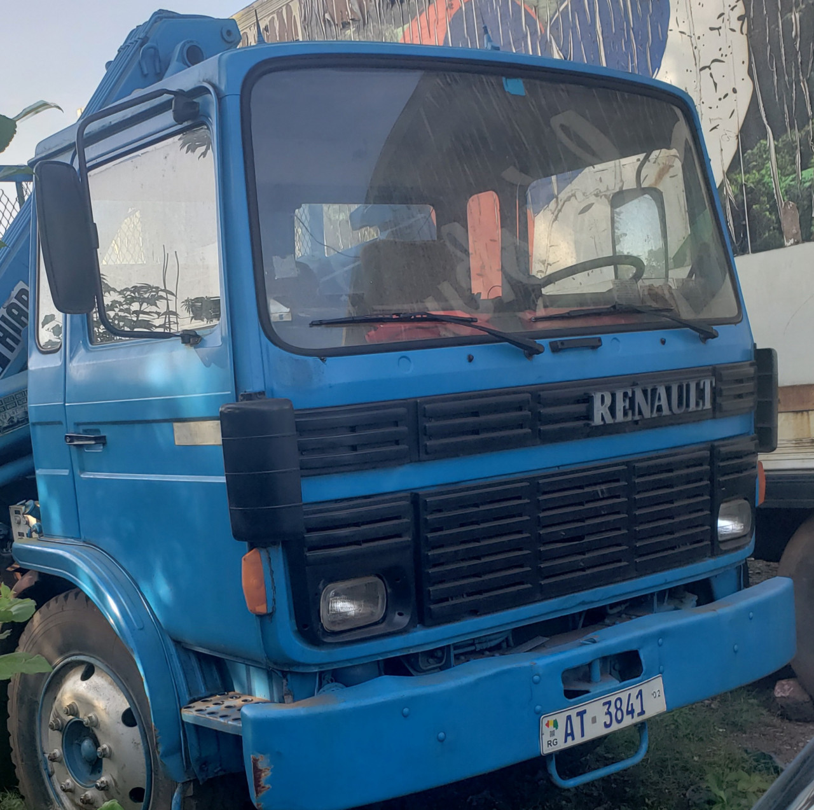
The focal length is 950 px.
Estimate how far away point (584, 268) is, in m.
3.199
